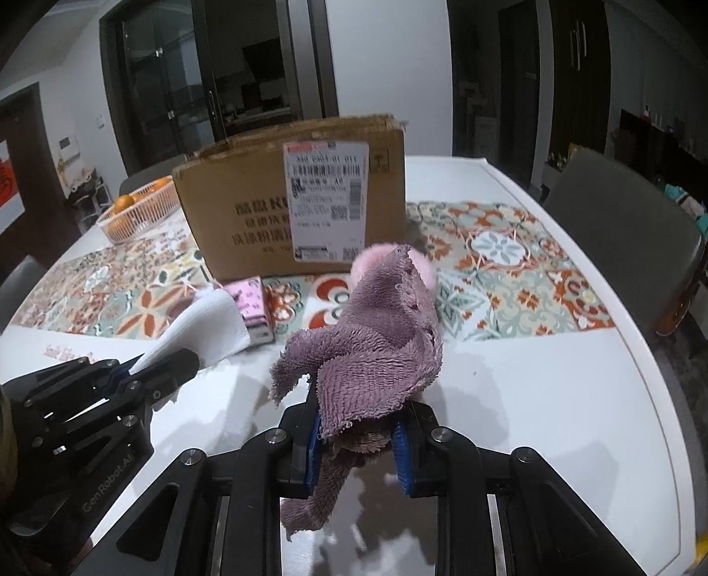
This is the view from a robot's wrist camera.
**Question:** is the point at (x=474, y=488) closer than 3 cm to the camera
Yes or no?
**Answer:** no

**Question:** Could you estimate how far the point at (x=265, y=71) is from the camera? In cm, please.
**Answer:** 271.6 cm

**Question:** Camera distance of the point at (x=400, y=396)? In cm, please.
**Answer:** 8.5 cm

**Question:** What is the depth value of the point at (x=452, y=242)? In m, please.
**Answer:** 0.339 m

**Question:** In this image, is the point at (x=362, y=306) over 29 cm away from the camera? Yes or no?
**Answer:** no

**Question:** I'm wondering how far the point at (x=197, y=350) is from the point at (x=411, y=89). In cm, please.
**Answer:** 147.7 cm

